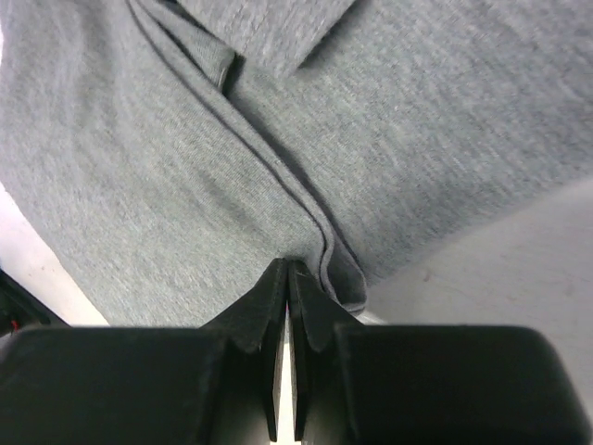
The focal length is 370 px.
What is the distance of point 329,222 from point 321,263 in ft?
0.054

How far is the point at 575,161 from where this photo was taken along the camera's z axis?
8.7cm

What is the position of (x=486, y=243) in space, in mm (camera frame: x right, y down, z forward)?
(57, 7, 107)

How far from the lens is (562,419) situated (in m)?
0.029

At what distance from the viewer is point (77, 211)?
227mm

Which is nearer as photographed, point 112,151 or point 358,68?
point 358,68

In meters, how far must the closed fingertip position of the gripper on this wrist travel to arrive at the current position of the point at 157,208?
0.076

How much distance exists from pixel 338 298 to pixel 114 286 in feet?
0.520

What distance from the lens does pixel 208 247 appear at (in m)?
0.165

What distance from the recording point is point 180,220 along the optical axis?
170 mm

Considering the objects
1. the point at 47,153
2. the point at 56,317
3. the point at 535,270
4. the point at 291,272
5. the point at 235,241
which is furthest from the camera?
the point at 56,317

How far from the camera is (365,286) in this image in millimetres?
133

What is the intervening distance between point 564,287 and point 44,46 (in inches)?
10.03

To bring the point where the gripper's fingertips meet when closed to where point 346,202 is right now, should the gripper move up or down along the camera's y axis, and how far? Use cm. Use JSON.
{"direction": "up", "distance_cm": 2.5}

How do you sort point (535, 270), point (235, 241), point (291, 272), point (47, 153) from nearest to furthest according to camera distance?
point (535, 270) < point (291, 272) < point (235, 241) < point (47, 153)

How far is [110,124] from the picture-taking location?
0.184 meters

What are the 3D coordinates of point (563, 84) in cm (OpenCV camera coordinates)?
(6.2, -3.1, 8.3)

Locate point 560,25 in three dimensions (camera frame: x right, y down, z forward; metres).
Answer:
(0.059, -0.044, 0.080)

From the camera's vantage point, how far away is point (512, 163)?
94mm

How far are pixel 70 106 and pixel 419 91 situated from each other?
7.35 inches

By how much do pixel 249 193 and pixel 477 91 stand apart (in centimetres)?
8.2

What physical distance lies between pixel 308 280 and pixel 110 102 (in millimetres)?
137

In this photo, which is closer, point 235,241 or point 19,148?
point 235,241

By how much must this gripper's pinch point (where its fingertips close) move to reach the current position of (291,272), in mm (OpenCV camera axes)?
(2, -1, -23)

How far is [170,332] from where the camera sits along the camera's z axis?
0.033 m

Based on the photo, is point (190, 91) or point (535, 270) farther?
point (190, 91)

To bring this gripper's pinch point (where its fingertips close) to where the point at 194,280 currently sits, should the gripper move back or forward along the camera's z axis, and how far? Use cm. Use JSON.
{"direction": "forward", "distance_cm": 3.1}
